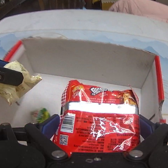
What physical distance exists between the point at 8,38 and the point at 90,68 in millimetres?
408

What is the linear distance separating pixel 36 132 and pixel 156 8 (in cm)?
76.8

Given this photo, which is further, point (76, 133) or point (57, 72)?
point (57, 72)

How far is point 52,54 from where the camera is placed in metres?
0.268

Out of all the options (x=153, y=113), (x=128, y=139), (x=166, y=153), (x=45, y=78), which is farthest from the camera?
(x=45, y=78)

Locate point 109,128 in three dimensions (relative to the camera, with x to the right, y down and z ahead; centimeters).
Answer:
(2.2, 3.9, 10.9)

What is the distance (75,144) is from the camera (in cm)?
10.6

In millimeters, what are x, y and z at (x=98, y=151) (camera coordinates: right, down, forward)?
(11, 57, 101)

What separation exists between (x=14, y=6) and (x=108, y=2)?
7.090 ft

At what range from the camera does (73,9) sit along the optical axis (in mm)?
547

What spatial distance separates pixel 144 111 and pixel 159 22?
0.473 metres

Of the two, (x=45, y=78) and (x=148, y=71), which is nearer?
(x=148, y=71)

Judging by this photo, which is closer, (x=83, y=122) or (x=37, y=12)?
(x=83, y=122)

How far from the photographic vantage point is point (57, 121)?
0.121 metres

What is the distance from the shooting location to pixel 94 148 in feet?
0.336

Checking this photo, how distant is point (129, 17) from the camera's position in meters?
0.498

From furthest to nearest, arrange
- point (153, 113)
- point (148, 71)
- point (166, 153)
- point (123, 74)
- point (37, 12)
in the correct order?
point (37, 12) → point (123, 74) → point (148, 71) → point (153, 113) → point (166, 153)

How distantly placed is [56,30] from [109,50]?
0.298 m

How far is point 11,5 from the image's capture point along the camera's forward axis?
2.209 m

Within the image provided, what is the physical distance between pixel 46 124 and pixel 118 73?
0.658 ft

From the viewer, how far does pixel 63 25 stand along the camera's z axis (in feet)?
1.526

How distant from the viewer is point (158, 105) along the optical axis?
16.1cm

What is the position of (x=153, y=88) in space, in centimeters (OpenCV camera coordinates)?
(11.4, 0.7, 19.5)
